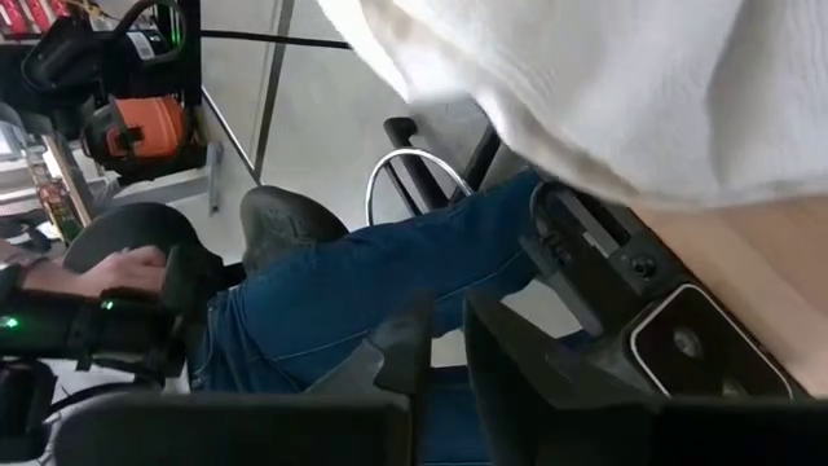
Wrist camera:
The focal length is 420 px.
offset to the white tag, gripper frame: 0.272m left / 0.087m up / 0.343m forward
